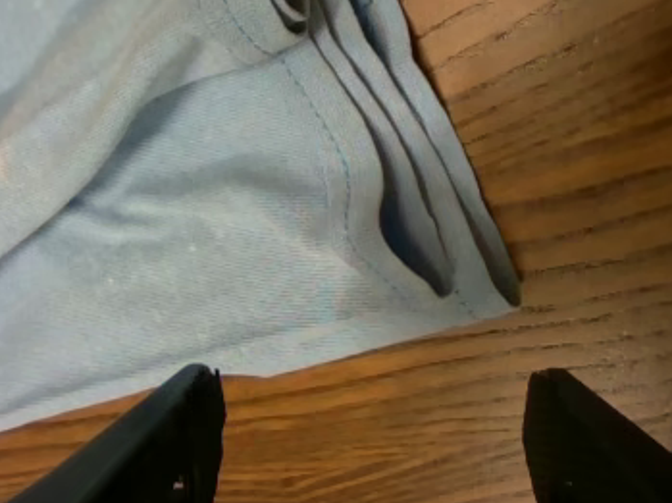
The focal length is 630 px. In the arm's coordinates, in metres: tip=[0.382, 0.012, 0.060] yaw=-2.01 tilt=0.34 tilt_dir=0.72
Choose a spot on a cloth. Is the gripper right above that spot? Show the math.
Cloth: at (118, 176)
Spot straight below the gripper: (455, 238)
Gap right in the picture ≈ -0.093 m
Gap up in the picture ≈ 0.009 m
Picture right, in the arm's axes = (cos(yaw), sin(yaw)) = (cos(-2.01), sin(-2.01)) = (-0.425, -0.905)
Picture up, in the arm's axes = (-sin(yaw), cos(yaw)) = (0.905, -0.425)
Move = gap right × picture right + gap up × picture up = -0.093 × (-0.425, -0.905) + 0.009 × (0.905, -0.425) = (0.048, 0.080) m
New position = tip + move = (0.382, 0.012) + (0.048, 0.080) = (0.430, 0.092) m
Length of the move = √(0.048² + 0.080²) = 0.093 m
Lined up (within 0.02 m)? 0.093 ≥ 0.02, so no
